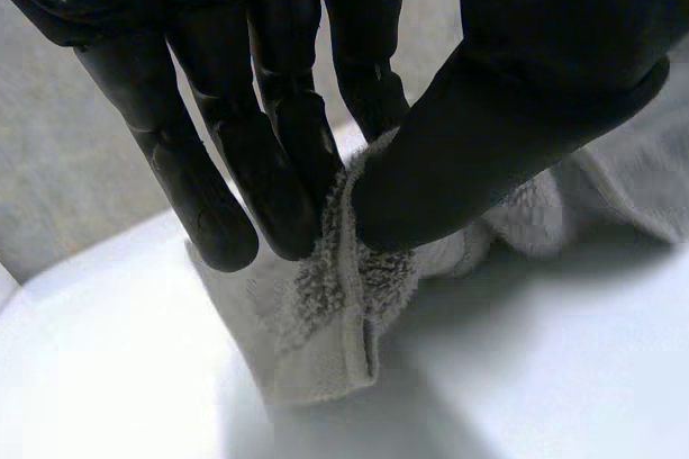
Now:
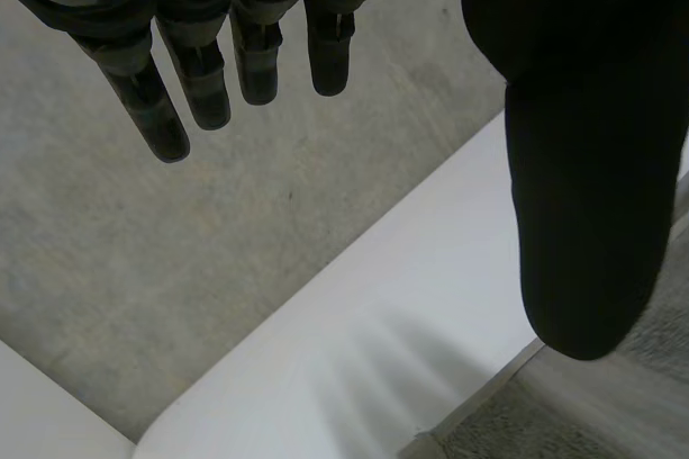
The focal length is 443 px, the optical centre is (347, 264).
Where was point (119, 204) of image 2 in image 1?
[51, 71]
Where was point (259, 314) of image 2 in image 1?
[159, 205]
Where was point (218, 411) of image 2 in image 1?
[102, 267]
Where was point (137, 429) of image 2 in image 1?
[25, 274]
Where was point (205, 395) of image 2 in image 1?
[94, 257]
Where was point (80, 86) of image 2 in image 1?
out of view
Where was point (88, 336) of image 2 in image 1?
out of view
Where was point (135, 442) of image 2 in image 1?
[20, 284]
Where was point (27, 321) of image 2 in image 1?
out of view
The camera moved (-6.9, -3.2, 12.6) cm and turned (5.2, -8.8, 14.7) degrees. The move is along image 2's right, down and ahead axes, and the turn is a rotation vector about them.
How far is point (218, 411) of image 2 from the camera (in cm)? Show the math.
Same point in image 1: (102, 267)
Lens distortion: small
Without the rotation = (102, 267) rotated by (-5.2, 8.8, -14.7) degrees = (195, 356)
Parallax in y = 356 − 411 = -55 px
Pixels from centre = 356 − 264 = 92 px
Depth = (focal length × move down − pixels from centre × move ahead) / parallax = (443 × (-3.2) − 92 × 12.6) / (-55) = (-1417.6 − 1159.2) / (-55) = -2576.8 / (-55) = 46.9 cm
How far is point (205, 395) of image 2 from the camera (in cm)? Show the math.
Same point in image 1: (94, 257)
Lens distortion: small
Without the rotation = (94, 257) rotated by (-5.2, 8.8, -14.7) degrees = (186, 348)
Parallax in y = 348 − 395 = -47 px
Pixels from centre = 348 − 264 = 84 px
Depth = (focal length × move down − pixels from centre × move ahead) / parallax = (443 × (-3.2) − 84 × 12.6) / (-47) = (-1417.6 − 1058.4) / (-47) = -2476 / (-47) = 52.7 cm
